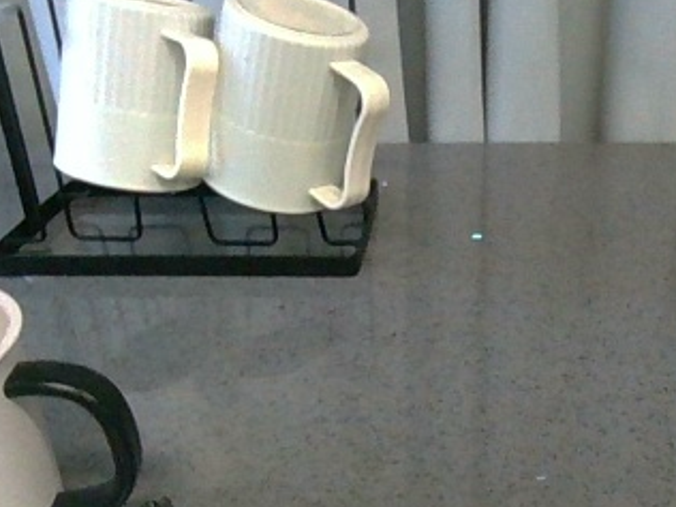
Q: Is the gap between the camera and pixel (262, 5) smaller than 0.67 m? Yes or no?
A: yes
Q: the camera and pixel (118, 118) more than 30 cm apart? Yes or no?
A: yes
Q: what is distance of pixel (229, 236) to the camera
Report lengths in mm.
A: 557 mm from the camera.
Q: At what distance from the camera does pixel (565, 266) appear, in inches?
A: Maybe 20 in.
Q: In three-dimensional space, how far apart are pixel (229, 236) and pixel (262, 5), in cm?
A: About 16 cm, straight-line.
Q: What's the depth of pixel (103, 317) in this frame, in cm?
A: Roughly 48 cm.
